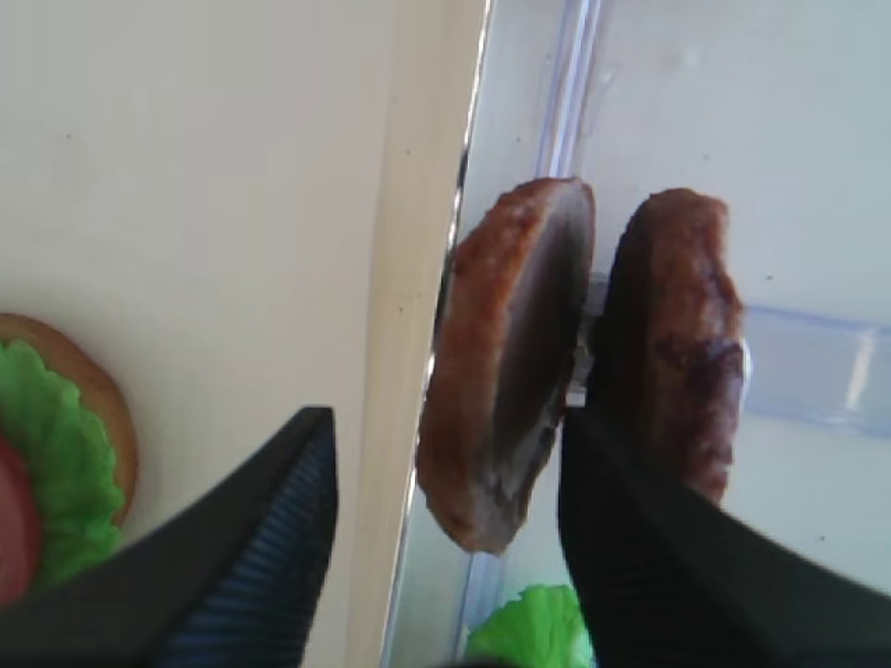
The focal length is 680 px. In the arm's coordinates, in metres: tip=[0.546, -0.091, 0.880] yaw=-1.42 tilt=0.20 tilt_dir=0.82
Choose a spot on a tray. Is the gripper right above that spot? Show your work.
Tray: pixel (815, 365)
Where the gripper would land: (448, 446)
Gap right in the image ≈ 0.099 m
Gap up in the image ≈ -0.008 m (as if seen from straight overhead; perspective puts the point's pixel above the landing spot)
Image right, in the arm's axes = (cos(yaw), sin(yaw)) = (cos(-1.42), sin(-1.42)) = (0.150, -0.989)
Image up, in the arm's axes = (-sin(yaw), cos(yaw)) = (0.989, 0.150)
Move = gap right × image right + gap up × image up = 0.099 × (0.150, -0.989) + (-0.008) × (0.989, 0.150) = (0.007, -0.099) m
New position = tip + move = (0.546, -0.091) + (0.007, -0.099) = (0.553, -0.190) m
Length of the move = √(0.007² + (-0.099)²) = 0.099 m
Lined up (within 0.02 m)? 0.099 ≥ 0.02, so no
